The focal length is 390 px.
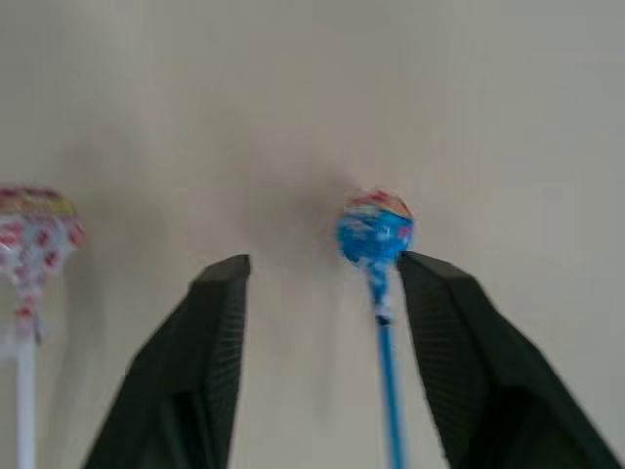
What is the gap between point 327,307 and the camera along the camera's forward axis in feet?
0.442

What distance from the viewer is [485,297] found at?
0.072m

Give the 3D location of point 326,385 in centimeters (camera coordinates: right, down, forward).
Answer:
(0.6, 5.0, 12.8)

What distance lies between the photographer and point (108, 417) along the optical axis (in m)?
0.063

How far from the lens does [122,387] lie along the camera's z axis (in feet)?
0.217

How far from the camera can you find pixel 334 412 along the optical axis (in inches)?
4.91

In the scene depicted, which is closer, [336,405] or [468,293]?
[468,293]

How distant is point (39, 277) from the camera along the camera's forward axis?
118 millimetres

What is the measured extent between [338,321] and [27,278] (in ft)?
0.326

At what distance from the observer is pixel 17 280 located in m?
0.115

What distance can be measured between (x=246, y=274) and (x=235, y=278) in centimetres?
1.3

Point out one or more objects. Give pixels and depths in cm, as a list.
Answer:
- blue lollipop [377, 229]: 11.6 cm

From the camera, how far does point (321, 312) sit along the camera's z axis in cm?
13.4

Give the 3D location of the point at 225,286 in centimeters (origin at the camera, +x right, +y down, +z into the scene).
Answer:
(-1.6, 1.1, 7.7)

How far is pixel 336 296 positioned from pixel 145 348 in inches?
3.03

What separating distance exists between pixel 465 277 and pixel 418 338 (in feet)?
0.065
